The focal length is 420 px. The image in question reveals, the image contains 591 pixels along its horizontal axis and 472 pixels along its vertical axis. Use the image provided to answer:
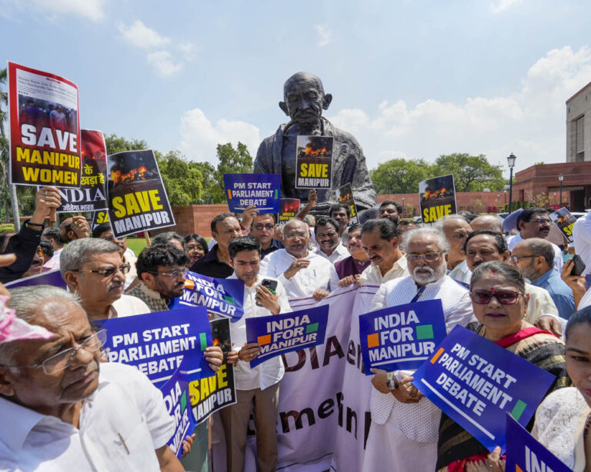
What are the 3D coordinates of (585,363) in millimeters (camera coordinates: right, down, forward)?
(977, 431, 1399)

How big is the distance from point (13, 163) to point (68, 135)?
0.53 meters

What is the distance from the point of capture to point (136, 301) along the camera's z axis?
2.69 meters

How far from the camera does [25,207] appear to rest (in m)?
38.6

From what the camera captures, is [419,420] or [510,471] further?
[419,420]

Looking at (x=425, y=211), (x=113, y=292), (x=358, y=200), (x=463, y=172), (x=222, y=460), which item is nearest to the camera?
(x=113, y=292)

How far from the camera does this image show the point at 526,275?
133 inches

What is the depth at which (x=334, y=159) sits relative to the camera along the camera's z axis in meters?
9.21

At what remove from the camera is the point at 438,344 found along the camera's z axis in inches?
98.4

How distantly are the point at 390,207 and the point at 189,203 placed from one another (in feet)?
111

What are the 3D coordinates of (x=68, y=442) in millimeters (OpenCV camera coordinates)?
(-733, 666, 1342)

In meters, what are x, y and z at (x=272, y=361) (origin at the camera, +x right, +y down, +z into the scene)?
(-0.19, 1.00, 3.30)

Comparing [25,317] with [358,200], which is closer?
[25,317]

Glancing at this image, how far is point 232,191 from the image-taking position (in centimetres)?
570

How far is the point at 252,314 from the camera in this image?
3322mm

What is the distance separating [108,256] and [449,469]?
2158 millimetres

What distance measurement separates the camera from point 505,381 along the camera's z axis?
6.23 feet

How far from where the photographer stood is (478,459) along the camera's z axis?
197 centimetres

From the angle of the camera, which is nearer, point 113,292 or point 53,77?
point 113,292

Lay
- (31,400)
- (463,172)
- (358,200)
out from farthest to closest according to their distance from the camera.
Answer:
(463,172) > (358,200) > (31,400)

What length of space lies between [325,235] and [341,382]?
1.79 meters

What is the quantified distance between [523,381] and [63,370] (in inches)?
72.6

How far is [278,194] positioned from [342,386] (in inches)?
120
